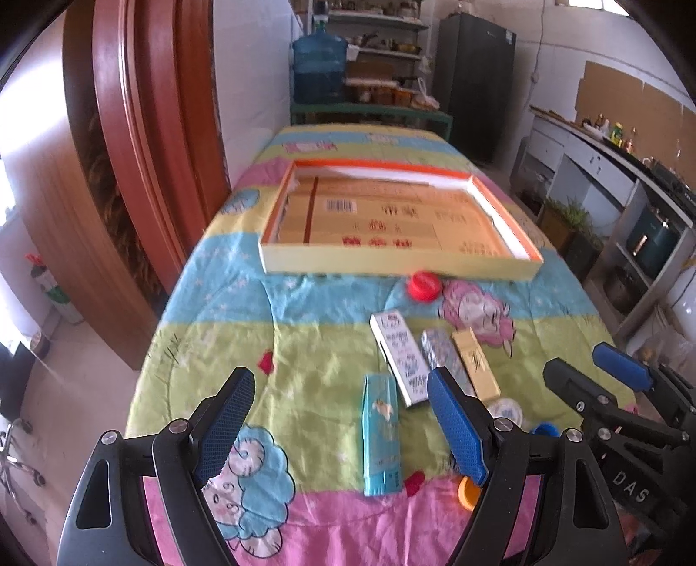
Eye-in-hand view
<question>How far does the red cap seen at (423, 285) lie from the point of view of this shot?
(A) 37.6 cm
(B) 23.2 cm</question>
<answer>B</answer>
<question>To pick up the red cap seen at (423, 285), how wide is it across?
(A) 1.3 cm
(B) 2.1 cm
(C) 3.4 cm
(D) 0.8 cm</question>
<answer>C</answer>
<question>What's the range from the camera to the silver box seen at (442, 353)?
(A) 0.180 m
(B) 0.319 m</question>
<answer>A</answer>
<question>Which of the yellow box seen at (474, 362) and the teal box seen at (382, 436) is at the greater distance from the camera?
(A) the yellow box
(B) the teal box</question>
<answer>A</answer>
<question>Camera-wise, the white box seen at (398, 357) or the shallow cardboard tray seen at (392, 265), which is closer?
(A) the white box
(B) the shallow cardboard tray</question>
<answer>A</answer>
